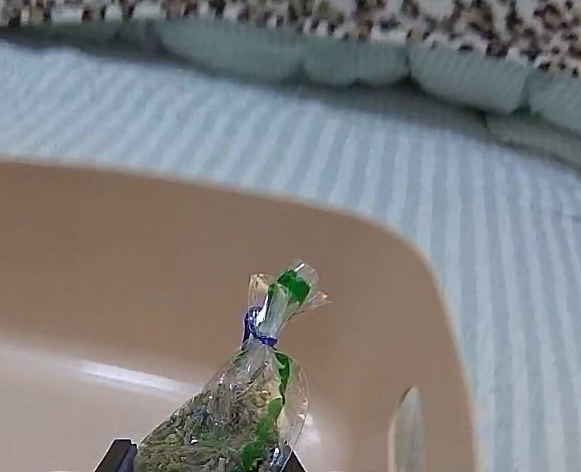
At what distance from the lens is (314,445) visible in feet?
0.907

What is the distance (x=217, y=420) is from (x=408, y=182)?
0.427 meters

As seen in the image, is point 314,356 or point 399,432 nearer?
point 399,432

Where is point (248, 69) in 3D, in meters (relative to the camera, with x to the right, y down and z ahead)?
(-0.045, -0.195, 0.660)

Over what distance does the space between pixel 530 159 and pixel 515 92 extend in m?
0.080

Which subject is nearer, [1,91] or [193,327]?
[193,327]

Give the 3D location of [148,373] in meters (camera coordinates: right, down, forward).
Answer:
(-0.074, 0.071, 0.291)

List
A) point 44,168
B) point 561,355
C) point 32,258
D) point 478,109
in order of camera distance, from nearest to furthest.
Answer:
point 44,168 < point 32,258 < point 561,355 < point 478,109

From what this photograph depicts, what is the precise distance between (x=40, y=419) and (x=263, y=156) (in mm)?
322

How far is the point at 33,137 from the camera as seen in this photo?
0.481 metres

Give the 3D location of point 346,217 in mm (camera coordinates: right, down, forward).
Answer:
(24, -8, 247)

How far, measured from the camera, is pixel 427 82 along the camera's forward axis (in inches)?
26.17

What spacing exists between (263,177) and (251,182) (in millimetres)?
16

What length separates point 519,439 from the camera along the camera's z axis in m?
0.300

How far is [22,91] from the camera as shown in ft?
1.792

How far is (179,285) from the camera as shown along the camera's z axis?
26.9cm

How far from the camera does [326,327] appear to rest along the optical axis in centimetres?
26.7

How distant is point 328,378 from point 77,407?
0.420 feet

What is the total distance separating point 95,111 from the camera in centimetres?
53.5

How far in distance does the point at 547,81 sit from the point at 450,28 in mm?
128

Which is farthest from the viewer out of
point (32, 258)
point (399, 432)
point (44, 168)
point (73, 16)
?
point (73, 16)

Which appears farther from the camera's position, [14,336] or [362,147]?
[362,147]

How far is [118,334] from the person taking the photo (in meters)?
0.286
